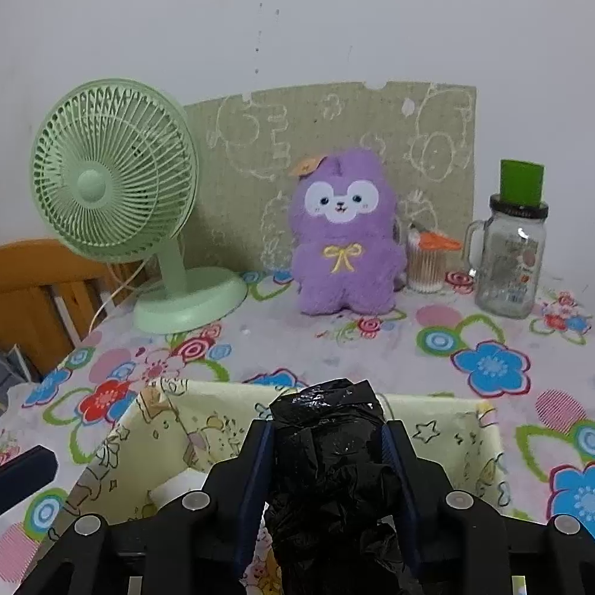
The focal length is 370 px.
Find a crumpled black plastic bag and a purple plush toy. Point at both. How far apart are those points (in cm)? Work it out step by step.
Crumpled black plastic bag: pixel (340, 502), depth ≈ 9.7 cm
Purple plush toy: pixel (343, 235), depth ≈ 40.7 cm
Gap across the image ≈ 16.6 cm
Depth gap = 40.7 - 9.7 = 31.0 cm
Straight-line distance = √(gap across the image² + depth gap²) = √(16.6² + 31.0²) = 35.2 cm
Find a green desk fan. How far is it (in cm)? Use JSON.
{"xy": [121, 199], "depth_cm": 30.7}
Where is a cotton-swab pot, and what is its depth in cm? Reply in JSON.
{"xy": [426, 270], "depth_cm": 45.6}
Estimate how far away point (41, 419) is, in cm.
30.9
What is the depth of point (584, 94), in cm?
33.7
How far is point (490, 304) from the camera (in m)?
0.408
